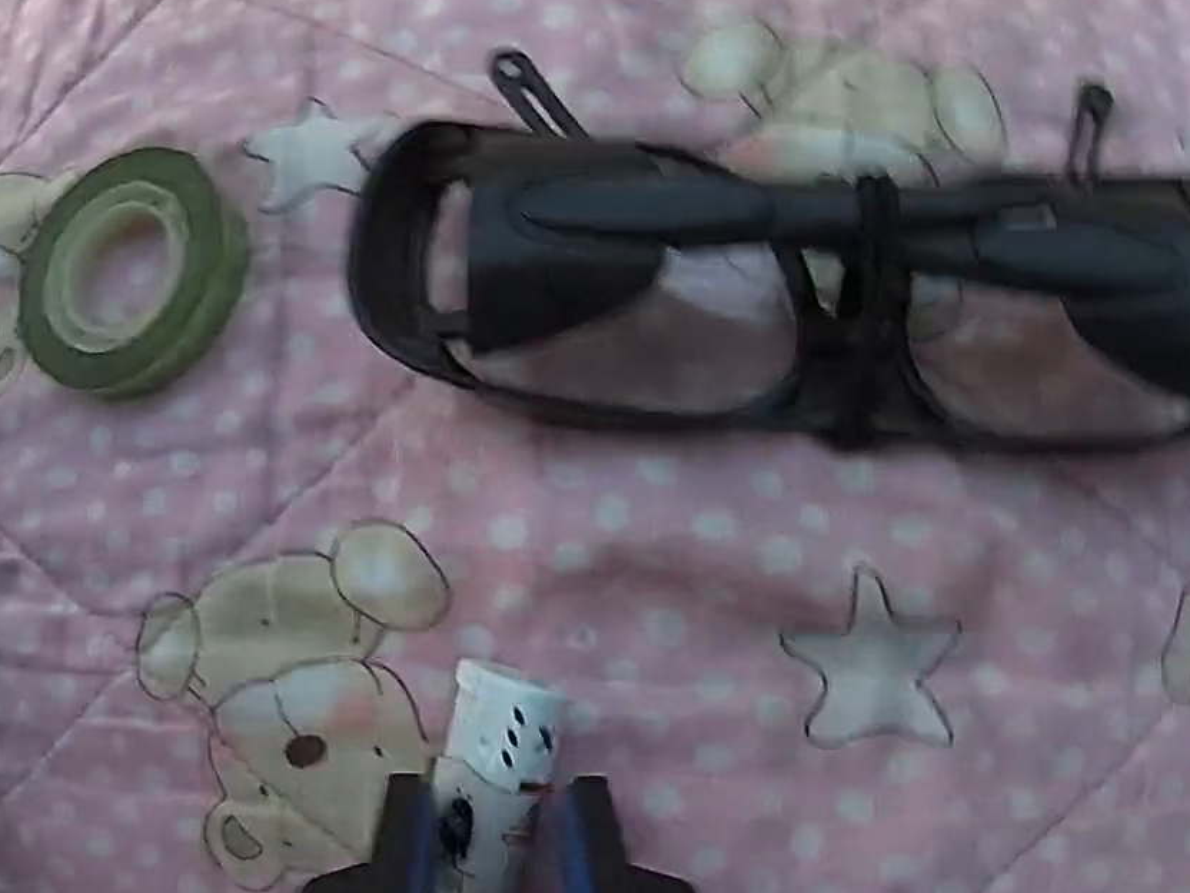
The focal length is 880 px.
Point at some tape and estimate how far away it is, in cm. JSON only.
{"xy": [128, 359], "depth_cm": 14.7}
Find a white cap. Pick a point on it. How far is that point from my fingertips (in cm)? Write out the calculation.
Where the fingertips would meet: at (496, 816), depth: about 12.9 cm
White cap: at (501, 721), depth: about 12.4 cm
Forward = object depth - fingertip depth = 12.4 - 12.9 = -0.5 cm
Right of the fingertips: about 0.1 cm
Down from the fingertips: about -1.6 cm
Distance = sqrt(forward^2 + right^2 + down^2) = sqrt((-0.5)^2 + 0.1^2 + (-1.6)^2) = 1.7 cm
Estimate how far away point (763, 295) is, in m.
0.129
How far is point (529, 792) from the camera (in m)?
0.124
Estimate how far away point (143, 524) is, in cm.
15.0
